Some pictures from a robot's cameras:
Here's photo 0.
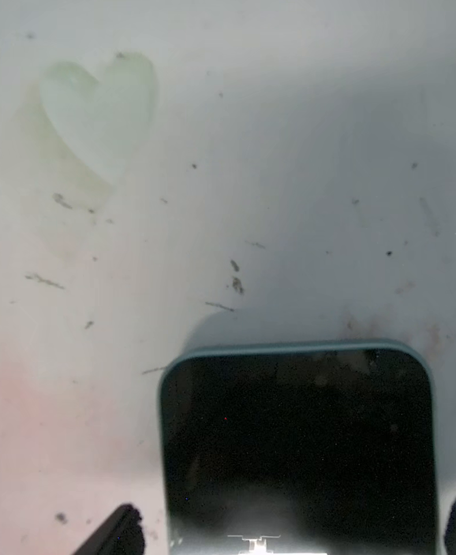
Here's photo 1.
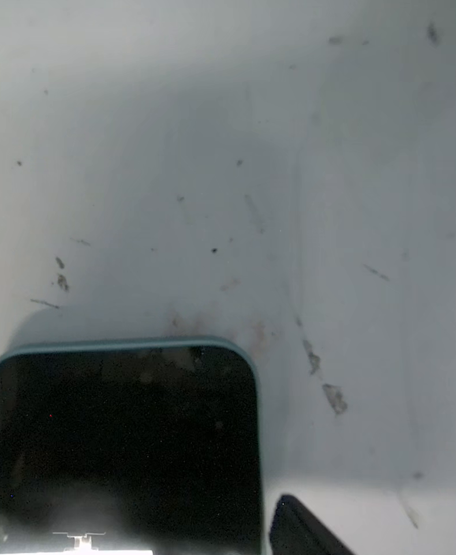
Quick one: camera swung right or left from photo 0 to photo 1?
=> right
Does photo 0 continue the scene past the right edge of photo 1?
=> no
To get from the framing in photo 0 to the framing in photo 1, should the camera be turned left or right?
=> right
